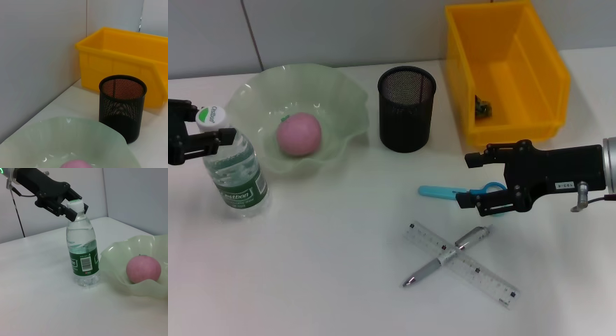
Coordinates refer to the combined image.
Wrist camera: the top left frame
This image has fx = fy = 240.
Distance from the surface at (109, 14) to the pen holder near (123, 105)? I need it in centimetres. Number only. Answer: 37.9
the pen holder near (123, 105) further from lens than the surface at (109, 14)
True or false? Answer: False.
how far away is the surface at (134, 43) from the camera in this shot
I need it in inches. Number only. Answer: 23.7
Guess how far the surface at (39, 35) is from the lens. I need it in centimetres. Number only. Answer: 45.7
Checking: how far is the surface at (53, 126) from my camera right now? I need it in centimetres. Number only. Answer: 41.5
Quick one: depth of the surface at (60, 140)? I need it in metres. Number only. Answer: 0.416
